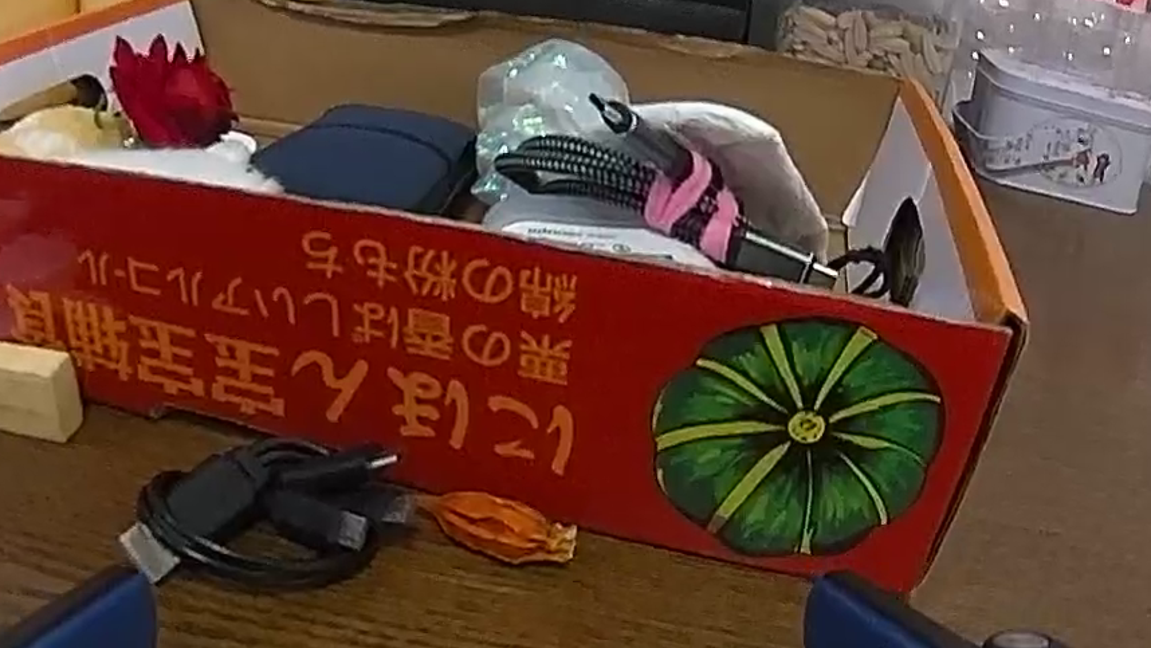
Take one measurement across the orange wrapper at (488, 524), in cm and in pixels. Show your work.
True span ~ 3.5 cm
Edges: (420, 502), (572, 552)
Span in pixels = sqrt((572 - 420)**2 + (552 - 502)**2) = 160 px
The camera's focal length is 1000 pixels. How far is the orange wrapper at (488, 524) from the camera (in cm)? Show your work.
Distance from the camera = focal length * true span / span in pixels = 1000 * 3.5 / 160 = 21.9 cm
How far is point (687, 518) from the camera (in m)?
0.212
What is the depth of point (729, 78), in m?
0.381
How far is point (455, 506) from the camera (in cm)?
21.5
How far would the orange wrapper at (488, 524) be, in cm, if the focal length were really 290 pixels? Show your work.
Distance from the camera = focal length * true span / span in pixels = 290 * 3.5 / 160 = 6.3 cm
